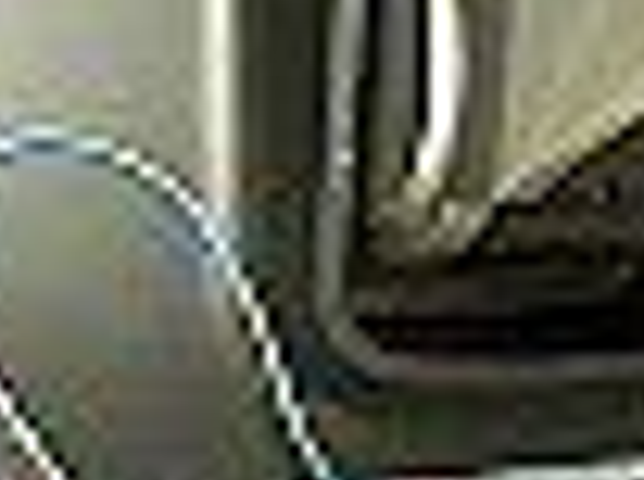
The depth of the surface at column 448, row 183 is 14.4 in.
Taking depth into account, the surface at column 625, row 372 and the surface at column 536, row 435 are 1.8 in apart.
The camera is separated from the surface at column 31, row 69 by 15.7 in.
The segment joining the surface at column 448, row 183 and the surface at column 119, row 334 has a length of 5.2 in.
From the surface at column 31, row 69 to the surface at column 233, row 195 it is 3.2 in.
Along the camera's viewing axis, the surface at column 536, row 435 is 18.4 in out.
